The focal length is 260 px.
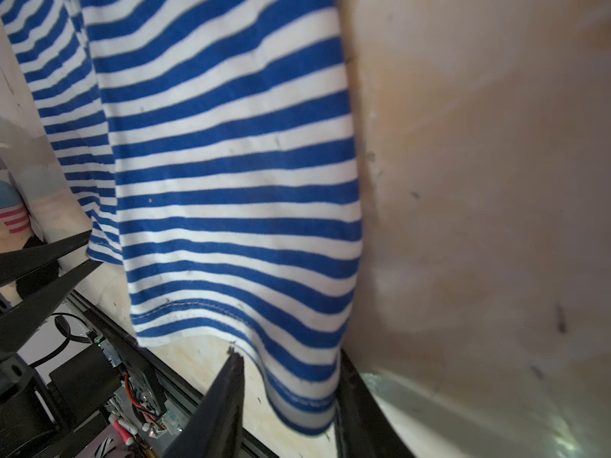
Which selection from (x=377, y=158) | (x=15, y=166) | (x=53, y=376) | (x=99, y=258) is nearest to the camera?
(x=377, y=158)

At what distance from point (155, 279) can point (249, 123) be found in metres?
0.089

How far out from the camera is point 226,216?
8.2 centimetres

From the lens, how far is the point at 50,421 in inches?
9.75

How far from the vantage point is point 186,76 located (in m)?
0.066

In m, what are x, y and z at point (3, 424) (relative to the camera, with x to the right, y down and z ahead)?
(-0.273, 0.166, 0.217)

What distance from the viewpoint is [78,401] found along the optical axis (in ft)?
0.884

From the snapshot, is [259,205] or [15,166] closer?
[259,205]

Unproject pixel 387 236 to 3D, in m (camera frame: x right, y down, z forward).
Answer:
(0.021, 0.002, 0.068)

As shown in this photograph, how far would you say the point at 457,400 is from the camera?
78 millimetres

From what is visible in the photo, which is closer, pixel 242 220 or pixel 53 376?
pixel 242 220

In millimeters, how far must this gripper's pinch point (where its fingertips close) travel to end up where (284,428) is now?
79

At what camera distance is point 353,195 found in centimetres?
6.4

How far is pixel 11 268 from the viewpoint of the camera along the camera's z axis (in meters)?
0.143

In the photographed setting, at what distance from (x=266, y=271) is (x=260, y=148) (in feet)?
0.122

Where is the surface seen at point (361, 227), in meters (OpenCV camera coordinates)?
(0.015, -0.001, 0.069)

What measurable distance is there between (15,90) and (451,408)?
0.329 m

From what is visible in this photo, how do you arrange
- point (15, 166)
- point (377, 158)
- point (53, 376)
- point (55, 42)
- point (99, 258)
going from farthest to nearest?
point (15, 166) → point (53, 376) → point (99, 258) → point (55, 42) → point (377, 158)

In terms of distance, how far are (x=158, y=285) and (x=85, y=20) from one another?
9.6cm

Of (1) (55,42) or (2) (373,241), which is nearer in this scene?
(2) (373,241)

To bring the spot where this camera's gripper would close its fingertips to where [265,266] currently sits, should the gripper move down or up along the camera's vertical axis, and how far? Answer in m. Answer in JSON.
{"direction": "up", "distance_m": 0.035}

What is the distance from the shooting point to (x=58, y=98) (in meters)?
0.127

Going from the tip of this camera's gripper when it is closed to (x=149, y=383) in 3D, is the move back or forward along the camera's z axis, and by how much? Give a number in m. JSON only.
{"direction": "forward", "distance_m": 0.167}

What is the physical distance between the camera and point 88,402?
0.278 meters

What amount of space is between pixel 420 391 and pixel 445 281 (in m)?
0.039

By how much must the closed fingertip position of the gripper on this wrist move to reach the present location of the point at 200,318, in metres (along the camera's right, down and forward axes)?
(-0.040, -0.008, 0.020)

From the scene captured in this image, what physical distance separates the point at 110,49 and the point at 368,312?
0.111 metres
